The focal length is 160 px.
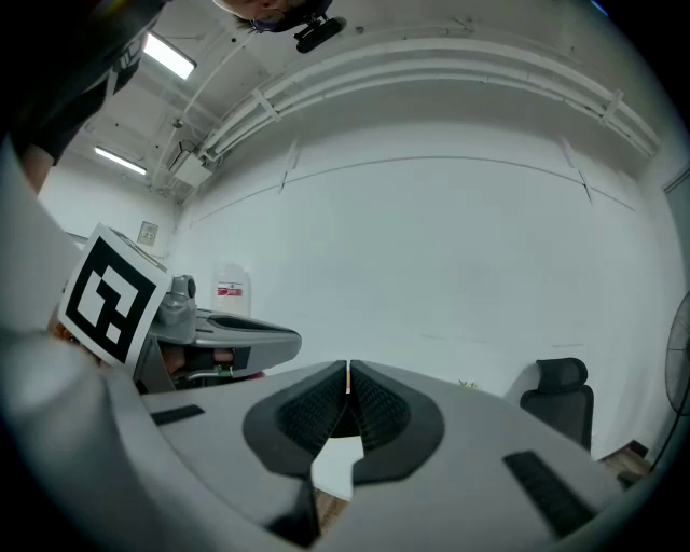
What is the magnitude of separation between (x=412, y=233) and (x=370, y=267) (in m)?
0.303

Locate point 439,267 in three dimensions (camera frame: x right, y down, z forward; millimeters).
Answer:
(463, -53, 766)

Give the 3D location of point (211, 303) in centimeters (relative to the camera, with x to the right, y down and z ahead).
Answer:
(-102.7, 19.0, 100.6)

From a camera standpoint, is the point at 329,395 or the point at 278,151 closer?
the point at 329,395

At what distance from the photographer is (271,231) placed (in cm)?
125.8

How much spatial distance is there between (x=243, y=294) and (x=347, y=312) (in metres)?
0.885

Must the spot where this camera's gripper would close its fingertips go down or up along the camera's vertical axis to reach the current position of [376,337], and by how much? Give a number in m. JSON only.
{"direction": "down", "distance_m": 0.262}

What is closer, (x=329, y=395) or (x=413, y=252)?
(x=329, y=395)

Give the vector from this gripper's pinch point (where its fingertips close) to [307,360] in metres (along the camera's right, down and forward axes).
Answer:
(-0.249, 0.465, 0.837)

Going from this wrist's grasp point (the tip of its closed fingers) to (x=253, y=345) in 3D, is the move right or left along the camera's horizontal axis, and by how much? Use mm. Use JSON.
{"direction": "left", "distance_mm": 63}

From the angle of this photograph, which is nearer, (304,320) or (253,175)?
(304,320)

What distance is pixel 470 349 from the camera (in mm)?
641

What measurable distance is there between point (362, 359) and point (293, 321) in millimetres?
506

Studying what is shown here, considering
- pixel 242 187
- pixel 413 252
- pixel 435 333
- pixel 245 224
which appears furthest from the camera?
pixel 242 187

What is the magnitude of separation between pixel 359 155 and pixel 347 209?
0.491 meters

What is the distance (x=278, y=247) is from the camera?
1.191 m

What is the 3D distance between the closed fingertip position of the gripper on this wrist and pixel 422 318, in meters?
0.765

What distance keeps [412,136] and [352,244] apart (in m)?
0.966

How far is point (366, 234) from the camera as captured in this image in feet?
3.096

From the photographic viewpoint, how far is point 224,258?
4.853 feet

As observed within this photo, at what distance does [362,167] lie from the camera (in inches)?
40.63

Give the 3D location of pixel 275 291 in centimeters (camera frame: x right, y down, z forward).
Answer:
(-53.4, 9.8, 112.9)

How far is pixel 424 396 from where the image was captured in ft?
0.182

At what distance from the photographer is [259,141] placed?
1.722m

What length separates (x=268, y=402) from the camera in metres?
0.050

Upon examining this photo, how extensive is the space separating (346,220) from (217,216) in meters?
1.956

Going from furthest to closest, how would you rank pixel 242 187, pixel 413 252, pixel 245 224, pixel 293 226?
pixel 242 187, pixel 245 224, pixel 293 226, pixel 413 252
